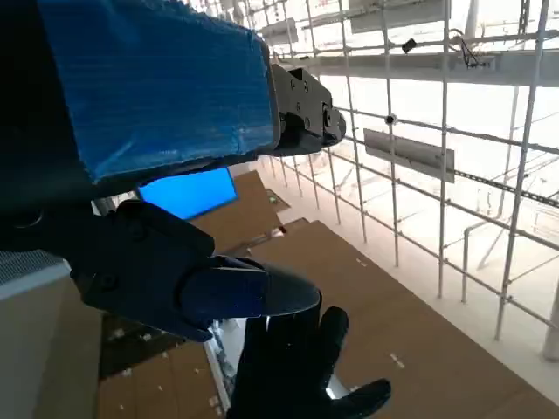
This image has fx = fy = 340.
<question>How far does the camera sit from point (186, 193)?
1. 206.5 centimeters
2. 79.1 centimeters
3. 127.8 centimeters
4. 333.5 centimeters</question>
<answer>3</answer>
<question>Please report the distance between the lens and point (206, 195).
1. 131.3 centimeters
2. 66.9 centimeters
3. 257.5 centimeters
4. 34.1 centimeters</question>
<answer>1</answer>
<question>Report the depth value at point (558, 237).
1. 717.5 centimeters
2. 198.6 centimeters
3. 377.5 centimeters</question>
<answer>2</answer>
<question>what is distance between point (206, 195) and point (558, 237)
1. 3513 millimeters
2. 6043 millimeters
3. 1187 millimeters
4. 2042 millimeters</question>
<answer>4</answer>
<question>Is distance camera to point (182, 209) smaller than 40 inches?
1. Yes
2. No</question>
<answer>2</answer>
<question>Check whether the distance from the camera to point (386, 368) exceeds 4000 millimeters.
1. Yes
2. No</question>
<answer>2</answer>
